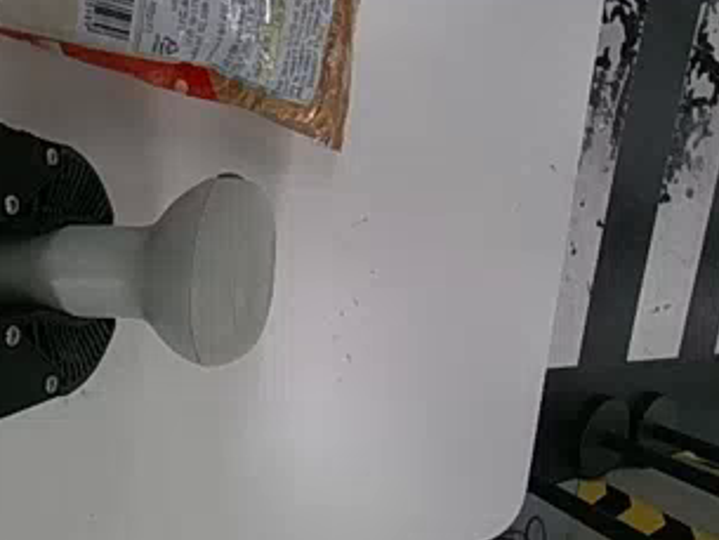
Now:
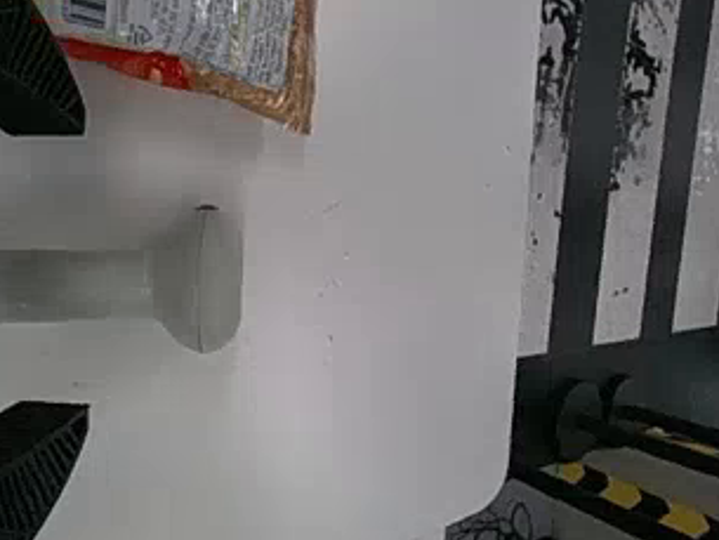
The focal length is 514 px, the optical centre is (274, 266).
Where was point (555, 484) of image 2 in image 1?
[573, 502]
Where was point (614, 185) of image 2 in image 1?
[664, 196]
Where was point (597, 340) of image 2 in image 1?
[632, 357]
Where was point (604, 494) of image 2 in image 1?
[623, 516]
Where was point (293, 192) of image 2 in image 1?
[320, 207]
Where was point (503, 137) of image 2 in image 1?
[548, 156]
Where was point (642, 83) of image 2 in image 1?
[706, 90]
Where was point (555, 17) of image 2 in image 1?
[615, 16]
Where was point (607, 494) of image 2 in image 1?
[626, 517]
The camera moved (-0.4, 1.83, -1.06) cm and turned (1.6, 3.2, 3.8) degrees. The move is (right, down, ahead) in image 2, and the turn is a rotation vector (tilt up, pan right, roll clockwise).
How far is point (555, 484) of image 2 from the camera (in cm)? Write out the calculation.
In image 1: (573, 502)
Lens distortion: small
Corrected for the turn = (573, 502) rotated by (-1.6, -3.2, -3.8) degrees = (554, 493)
Parallax in y = 493 − 484 = 9 px, too small to triangulate
Depth ≈ 125.4 cm
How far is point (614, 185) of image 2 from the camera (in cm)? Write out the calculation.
In image 1: (664, 196)
Lens distortion: small
Corrected for the turn = (664, 196) rotated by (-1.6, -3.2, -3.8) degrees = (614, 189)
Parallax in y = 189 − 185 = 4 px, too small to triangulate
Depth ≈ 200.0 cm
